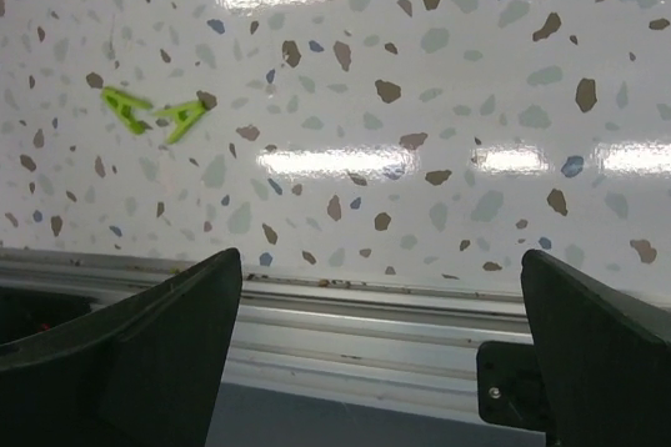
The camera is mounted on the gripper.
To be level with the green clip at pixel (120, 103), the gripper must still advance 245 millimeters.
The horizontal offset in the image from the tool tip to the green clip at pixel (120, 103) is 222 millimeters to the left.
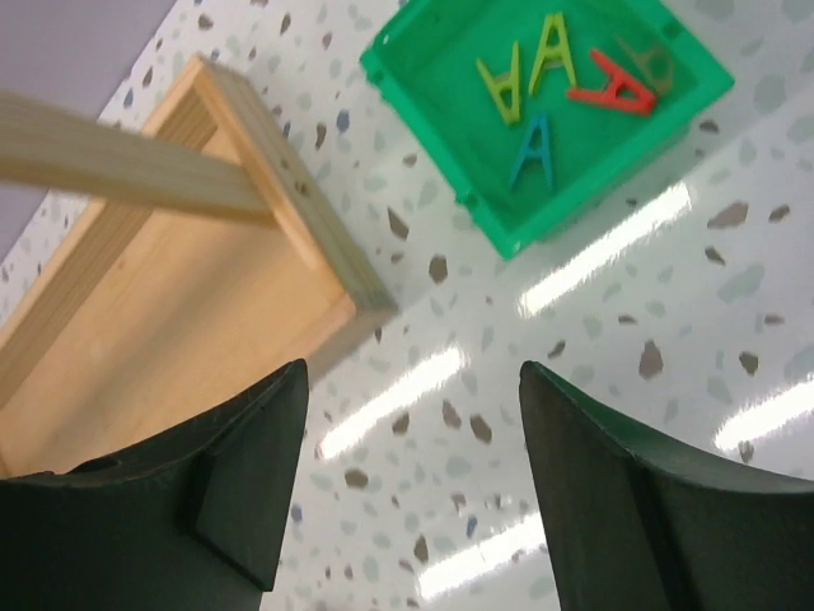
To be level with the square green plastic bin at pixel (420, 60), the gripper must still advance 256 millimeters.
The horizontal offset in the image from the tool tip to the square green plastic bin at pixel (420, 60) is 3 millimeters to the right.
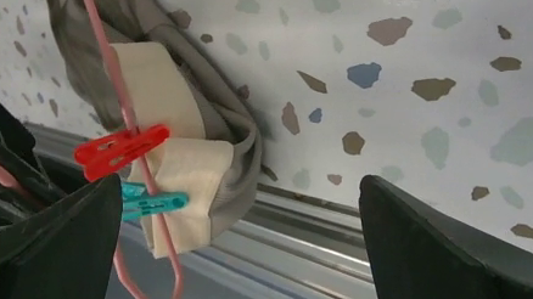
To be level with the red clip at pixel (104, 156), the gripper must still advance 54 millimeters.
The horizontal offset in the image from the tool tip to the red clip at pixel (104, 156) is 66 millimeters to the left.
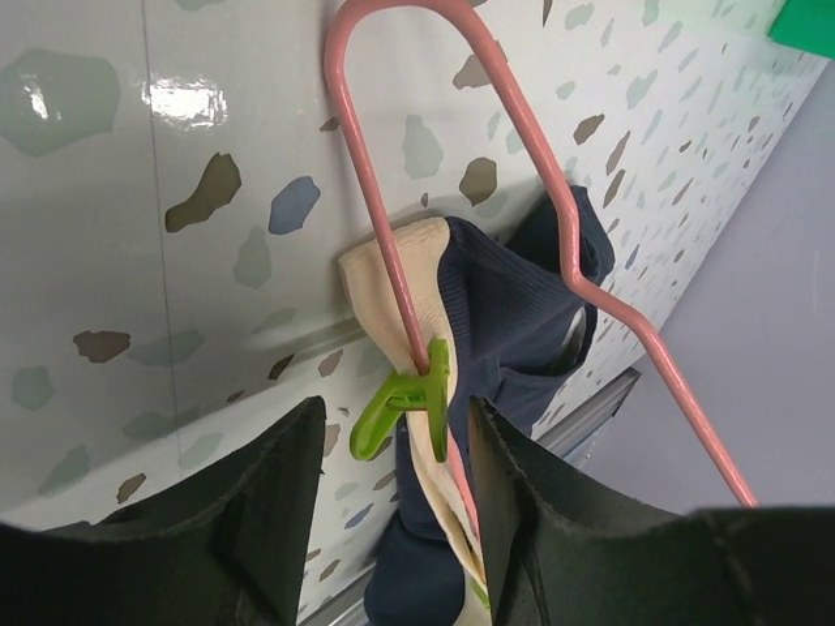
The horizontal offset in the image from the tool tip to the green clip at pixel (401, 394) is 1 millimeter to the right.
